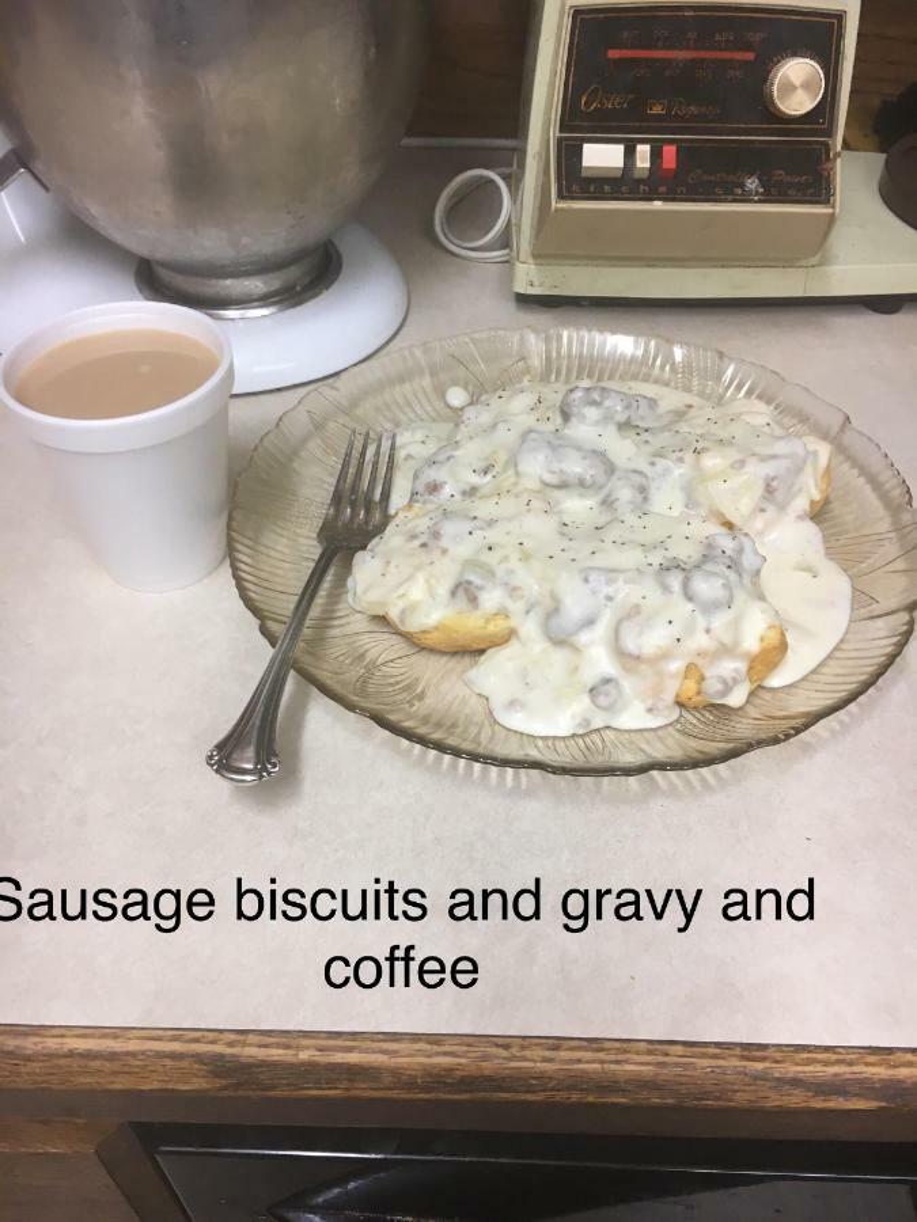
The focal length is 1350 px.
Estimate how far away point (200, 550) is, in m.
0.612
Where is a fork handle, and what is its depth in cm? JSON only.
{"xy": [266, 695], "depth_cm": 54.3}
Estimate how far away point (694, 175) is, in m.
0.696
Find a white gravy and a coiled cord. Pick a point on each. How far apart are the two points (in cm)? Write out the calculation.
White gravy: at (610, 550), depth ~ 58.8 cm
Coiled cord: at (495, 230), depth ~ 82.3 cm
Offset across the image ~ 21.0 cm
Depth offset = 82.3 - 58.8 = 23.5 cm
Distance = sqrt(offset across the image**2 + depth offset**2) = sqrt(21.0**2 + 23.5**2) = 31.5 cm
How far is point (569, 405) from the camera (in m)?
0.641
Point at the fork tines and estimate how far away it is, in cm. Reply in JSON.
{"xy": [359, 488], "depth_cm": 63.6}
